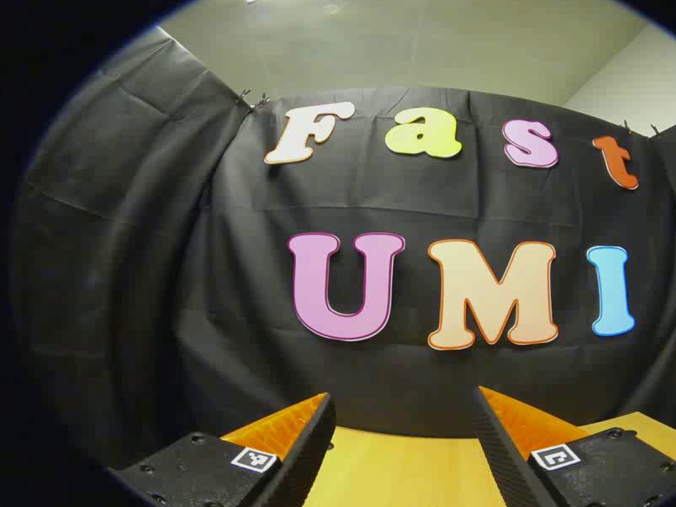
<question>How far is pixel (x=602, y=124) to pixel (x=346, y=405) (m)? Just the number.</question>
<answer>1.54</answer>
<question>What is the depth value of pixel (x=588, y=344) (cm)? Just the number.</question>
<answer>41</answer>
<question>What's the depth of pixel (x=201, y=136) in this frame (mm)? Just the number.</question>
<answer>909</answer>
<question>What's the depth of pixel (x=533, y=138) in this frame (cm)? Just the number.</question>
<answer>68</answer>
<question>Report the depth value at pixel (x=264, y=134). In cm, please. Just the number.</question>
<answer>101</answer>
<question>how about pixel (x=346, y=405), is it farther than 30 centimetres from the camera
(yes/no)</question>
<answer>yes</answer>
